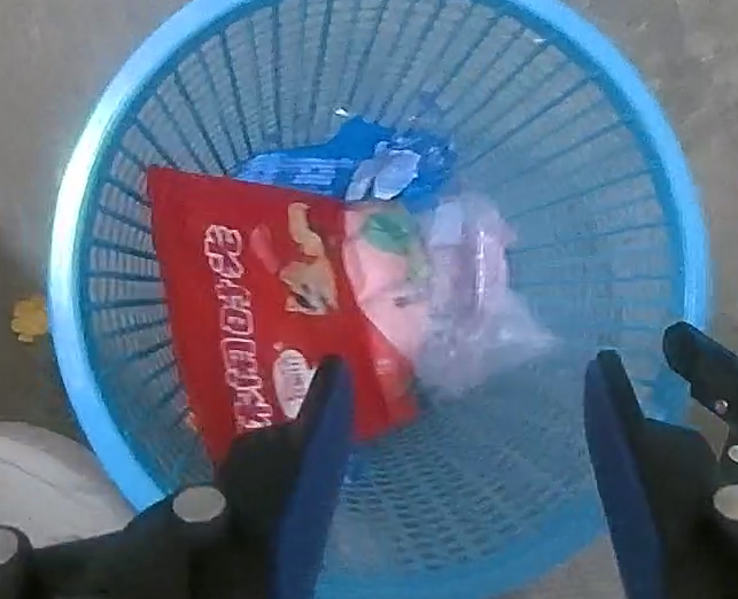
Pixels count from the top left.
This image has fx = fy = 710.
depth reading for the blue wrapper: 37 centimeters
